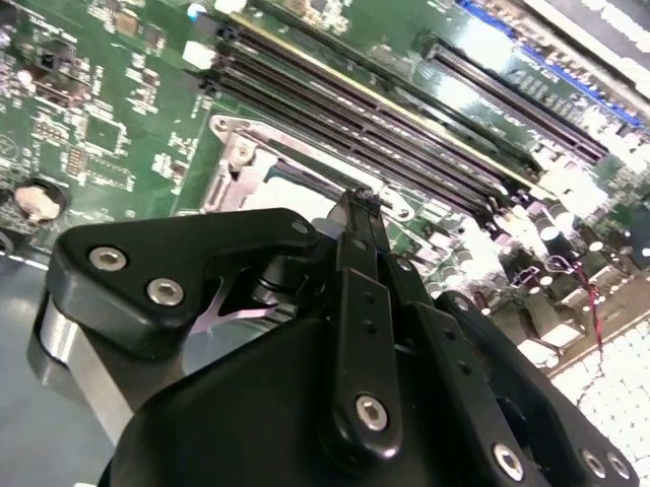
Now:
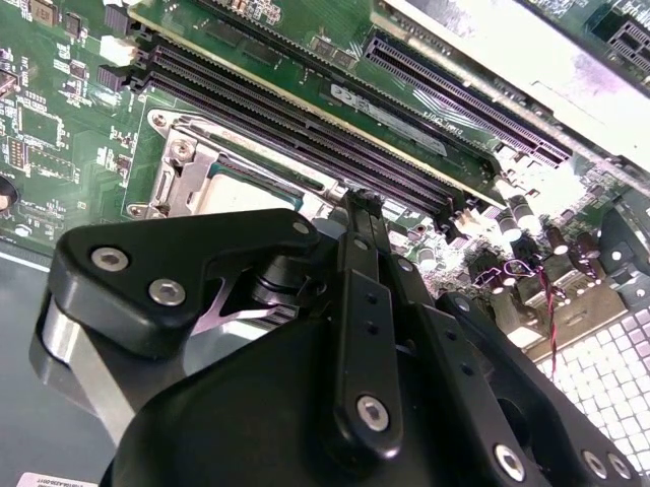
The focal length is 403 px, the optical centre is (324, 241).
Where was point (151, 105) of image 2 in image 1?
[215, 111]
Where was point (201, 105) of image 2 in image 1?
[265, 109]
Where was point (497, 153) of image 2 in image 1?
[536, 154]
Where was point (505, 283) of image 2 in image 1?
[541, 282]
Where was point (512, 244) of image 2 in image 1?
[546, 243]
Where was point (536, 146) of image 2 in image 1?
[576, 144]
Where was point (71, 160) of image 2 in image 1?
[127, 168]
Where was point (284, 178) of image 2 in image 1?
[334, 181]
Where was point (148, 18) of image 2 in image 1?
[246, 20]
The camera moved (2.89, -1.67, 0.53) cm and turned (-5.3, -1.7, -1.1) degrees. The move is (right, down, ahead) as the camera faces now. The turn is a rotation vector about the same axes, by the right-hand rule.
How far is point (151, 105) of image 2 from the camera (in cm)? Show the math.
In image 1: (215, 111)
Lens distortion: small
With the camera's turn undone = (215, 111) rotated by (5.3, 1.7, 1.1) degrees = (227, 68)
Disparity in x = 227 - 151 = 76 px
Pixels from centre = 227 - 324 = -97 px
Depth = (focal length * move right - pixels from centre * move ahead) / disparity = (403 * 2.89 - (-97) * 0.53) / 76 = (1164.67 - (-51.41)) / 76 = 1216.08 / 76 = 16.0 cm
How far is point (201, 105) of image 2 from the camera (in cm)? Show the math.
In image 1: (265, 109)
Lens distortion: small
With the camera's turn undone = (265, 109) rotated by (5.3, 1.7, 1.1) degrees = (278, 66)
Disparity in x = 278 - 201 = 77 px
Pixels from centre = 278 - 324 = -46 px
Depth = (focal length * move right - pixels from centre * move ahead) / disparity = (403 * 2.89 - (-46) * 0.53) / 77 = (1164.67 - (-24.38)) / 77 = 1189.05 / 77 = 15.4 cm
